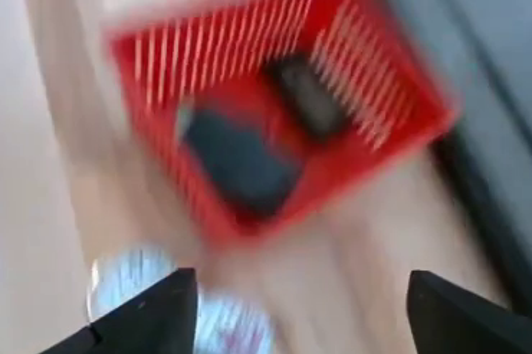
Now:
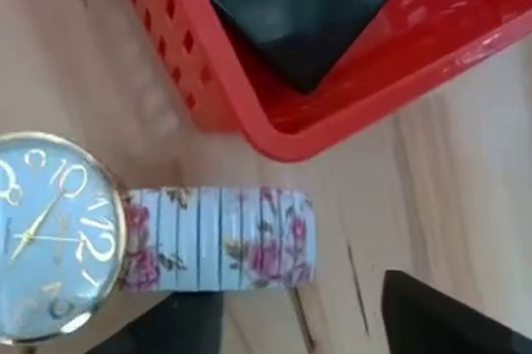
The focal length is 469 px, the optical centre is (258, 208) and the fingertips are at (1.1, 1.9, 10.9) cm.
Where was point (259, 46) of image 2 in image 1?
[237, 200]
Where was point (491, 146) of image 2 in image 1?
[397, 244]
